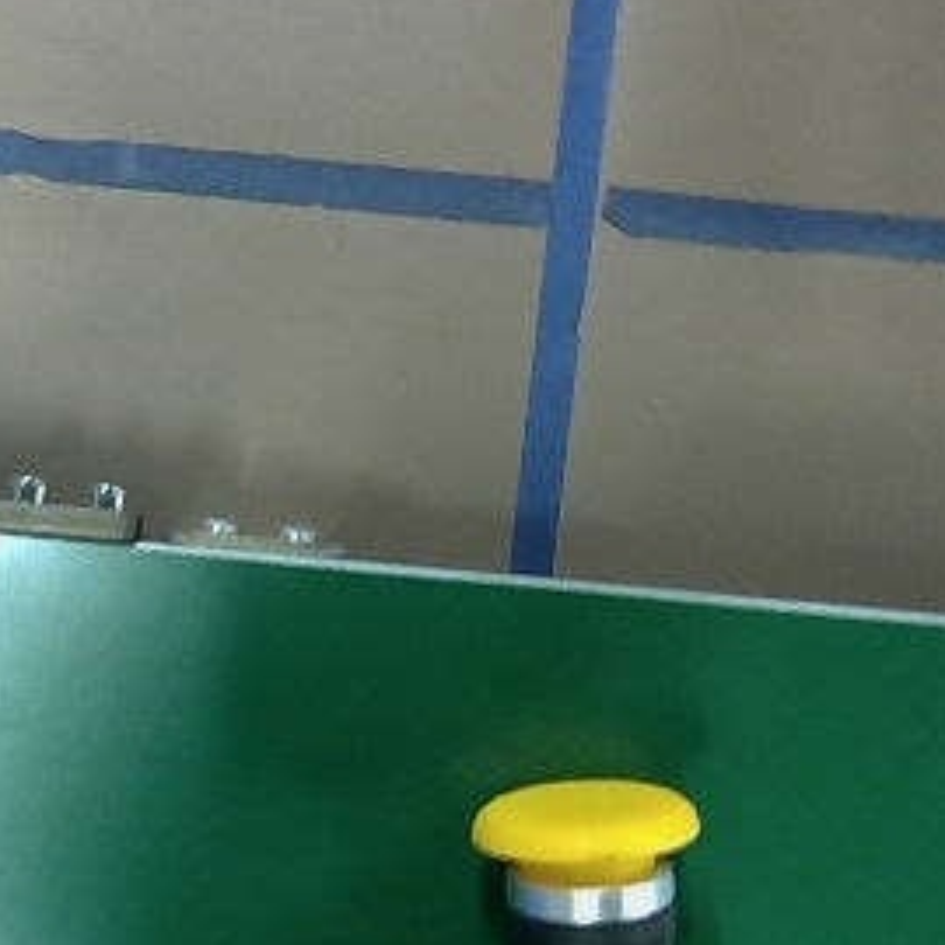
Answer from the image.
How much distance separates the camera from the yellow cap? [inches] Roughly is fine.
12 inches

